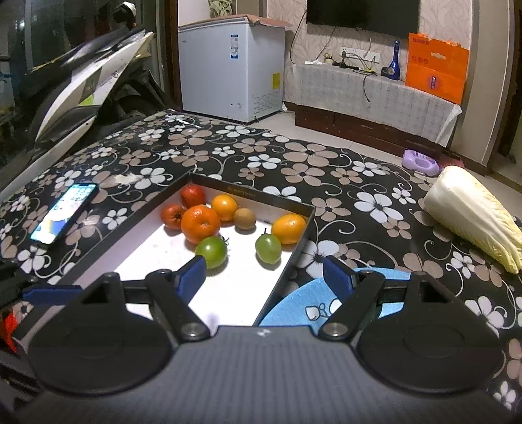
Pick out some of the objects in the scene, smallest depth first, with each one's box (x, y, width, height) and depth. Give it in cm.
- blue round plate: [260, 268, 150, 66], 18.4 cm
- green tomato: [195, 236, 32, 33], 22.5 cm
- green tomato: [255, 234, 27, 31], 23.4 cm
- orange tangerine: [271, 214, 35, 31], 24.7 cm
- red tomato: [161, 204, 24, 26], 26.3 cm
- brown round fruit: [234, 208, 22, 22], 27.1 cm
- orange tangerine: [211, 194, 27, 28], 27.8 cm
- red tomato: [180, 184, 26, 24], 28.9 cm
- smartphone: [30, 183, 69, 63], 29.1 cm
- orange paper bag: [406, 33, 63, 71], 103.2 cm
- blue glass bottle: [388, 40, 13, 40], 141.2 cm
- white chest freezer: [178, 15, 111, 108], 164.0 cm

